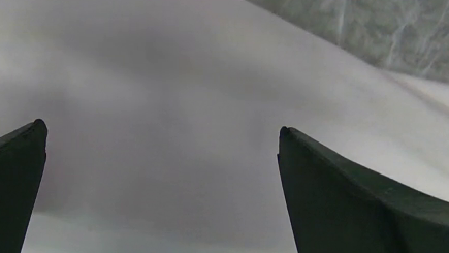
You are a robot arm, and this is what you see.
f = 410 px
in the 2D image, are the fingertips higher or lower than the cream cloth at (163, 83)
Lower

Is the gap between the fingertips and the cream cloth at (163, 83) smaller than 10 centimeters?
Yes

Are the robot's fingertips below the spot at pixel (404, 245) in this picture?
No

